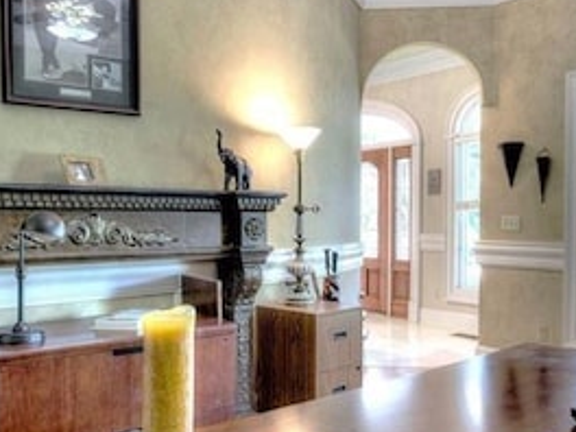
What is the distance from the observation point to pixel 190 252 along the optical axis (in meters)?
3.02

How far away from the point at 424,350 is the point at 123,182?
3576 millimetres

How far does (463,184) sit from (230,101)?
391cm

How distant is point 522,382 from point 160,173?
7.08 ft

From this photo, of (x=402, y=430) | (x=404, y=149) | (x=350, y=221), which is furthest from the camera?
(x=404, y=149)

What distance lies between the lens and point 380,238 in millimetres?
7723

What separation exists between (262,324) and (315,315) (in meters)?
0.45

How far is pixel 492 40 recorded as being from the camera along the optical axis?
4.62m

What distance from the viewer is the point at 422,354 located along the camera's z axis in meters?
5.40

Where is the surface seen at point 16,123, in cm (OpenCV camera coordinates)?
(-115, -38, 279)

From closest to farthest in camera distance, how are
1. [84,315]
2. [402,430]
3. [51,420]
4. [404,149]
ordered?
[402,430], [51,420], [84,315], [404,149]

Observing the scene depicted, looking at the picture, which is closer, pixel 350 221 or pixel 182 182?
pixel 182 182

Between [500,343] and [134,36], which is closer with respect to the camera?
[134,36]

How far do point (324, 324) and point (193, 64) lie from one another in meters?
1.52

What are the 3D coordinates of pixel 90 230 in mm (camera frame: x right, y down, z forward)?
(-843, 74, 2749)

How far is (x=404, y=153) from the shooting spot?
7407 mm

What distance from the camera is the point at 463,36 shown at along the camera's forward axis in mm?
4627

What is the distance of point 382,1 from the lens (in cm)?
468

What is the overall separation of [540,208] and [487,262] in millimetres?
589

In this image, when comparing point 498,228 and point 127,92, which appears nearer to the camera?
point 127,92

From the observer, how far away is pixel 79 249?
271cm

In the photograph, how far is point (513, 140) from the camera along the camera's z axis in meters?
4.47

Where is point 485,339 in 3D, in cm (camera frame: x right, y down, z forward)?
(157, 98, 462)
